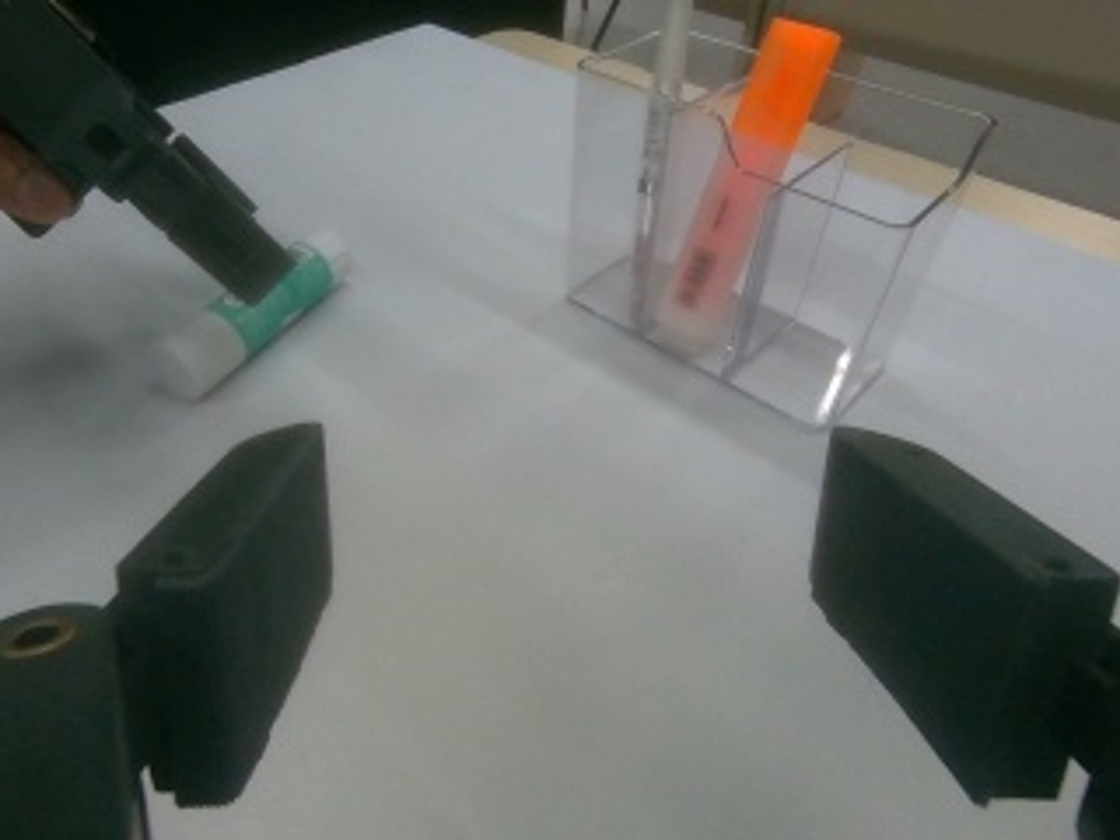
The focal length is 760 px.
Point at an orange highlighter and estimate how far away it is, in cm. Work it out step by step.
Position in the image: (796, 57)
Edges: (712, 175), (767, 197)
Size in pixels = √((767 - 712)² + (197 - 175)²) = 59 px
Actual size ≈ 2.0 cm
Depth = focal length × actual size / size in pixels = 760 × 2.0 / 59 = 25.8 cm
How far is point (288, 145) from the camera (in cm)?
45.1
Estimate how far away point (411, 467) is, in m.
0.270
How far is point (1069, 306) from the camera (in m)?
0.341
